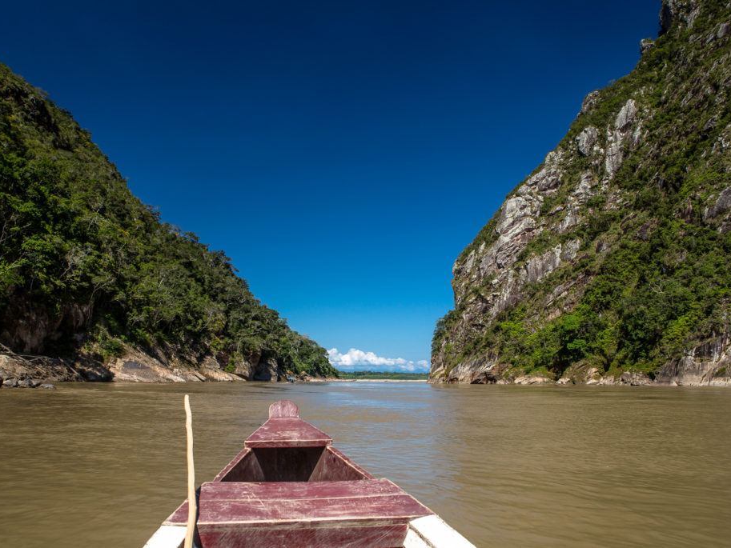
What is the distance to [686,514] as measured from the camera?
5217 mm

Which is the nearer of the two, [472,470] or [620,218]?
[472,470]

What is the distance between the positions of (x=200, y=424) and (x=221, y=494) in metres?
10.8

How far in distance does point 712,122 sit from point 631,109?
83.1 ft

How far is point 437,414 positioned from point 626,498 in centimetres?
1260

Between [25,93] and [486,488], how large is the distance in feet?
232

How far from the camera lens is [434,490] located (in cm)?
615

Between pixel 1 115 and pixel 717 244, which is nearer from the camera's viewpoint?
pixel 1 115

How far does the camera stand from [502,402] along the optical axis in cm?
2505

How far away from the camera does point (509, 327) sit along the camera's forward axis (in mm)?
72152

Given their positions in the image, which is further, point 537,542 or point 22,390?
point 22,390

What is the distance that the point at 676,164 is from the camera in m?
59.6

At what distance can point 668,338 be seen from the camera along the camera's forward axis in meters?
43.4

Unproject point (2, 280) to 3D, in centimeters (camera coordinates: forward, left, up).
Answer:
(2500, 2058, -36)

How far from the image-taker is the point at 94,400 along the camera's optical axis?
17.9m

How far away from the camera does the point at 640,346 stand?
1846 inches

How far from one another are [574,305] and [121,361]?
186 feet

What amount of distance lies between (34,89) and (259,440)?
242ft

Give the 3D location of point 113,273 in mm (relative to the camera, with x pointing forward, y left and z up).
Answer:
(40903, 23282, 73)

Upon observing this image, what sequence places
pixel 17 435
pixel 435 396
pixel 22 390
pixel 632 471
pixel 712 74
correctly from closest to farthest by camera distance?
pixel 632 471 < pixel 17 435 < pixel 22 390 < pixel 435 396 < pixel 712 74

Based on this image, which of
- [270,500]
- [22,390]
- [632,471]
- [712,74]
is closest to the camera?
[270,500]

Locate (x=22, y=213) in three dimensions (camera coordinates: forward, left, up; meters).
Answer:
(27.52, 21.44, 3.79)

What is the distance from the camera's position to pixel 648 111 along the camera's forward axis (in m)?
76.2
